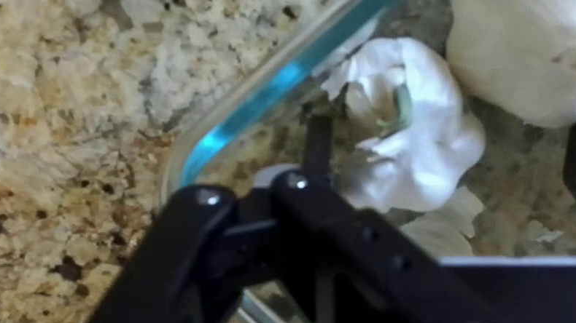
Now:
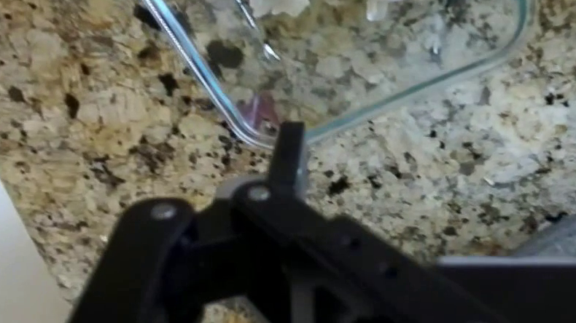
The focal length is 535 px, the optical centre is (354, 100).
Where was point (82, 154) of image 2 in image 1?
out of view
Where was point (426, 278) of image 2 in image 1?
on the gripper
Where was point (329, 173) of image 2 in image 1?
out of view
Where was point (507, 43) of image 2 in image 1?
out of view
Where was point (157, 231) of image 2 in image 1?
on the gripper
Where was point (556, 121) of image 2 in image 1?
out of view
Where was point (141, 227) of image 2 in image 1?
on the gripper
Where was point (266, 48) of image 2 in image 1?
hidden
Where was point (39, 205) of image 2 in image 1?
out of view
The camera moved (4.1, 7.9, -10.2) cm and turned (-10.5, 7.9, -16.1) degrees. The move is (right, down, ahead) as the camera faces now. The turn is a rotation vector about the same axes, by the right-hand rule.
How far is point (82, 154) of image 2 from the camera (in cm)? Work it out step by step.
Match in image 1: out of view, so can't triangulate
Depth by eye: about 36.6 cm
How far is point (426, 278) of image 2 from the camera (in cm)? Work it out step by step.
Match in image 1: it moves with the camera, so can't triangulate
Depth by eye: about 8.2 cm
